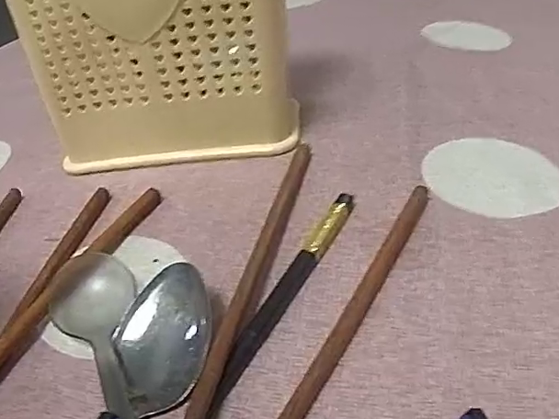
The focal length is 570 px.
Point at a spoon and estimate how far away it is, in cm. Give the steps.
Pixel: (165, 331)
Opposite edges: (117, 353), (212, 325)
Apparent size = √((212 - 117)² + (353 - 325)²) = 99 px
True size ≈ 3.3 cm
Distance from the camera = focal length × true size / apparent size = 570 × 3.3 / 99 = 19.0 cm
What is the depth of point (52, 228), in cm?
26.3
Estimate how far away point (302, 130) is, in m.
0.306
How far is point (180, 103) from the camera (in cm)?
27.1
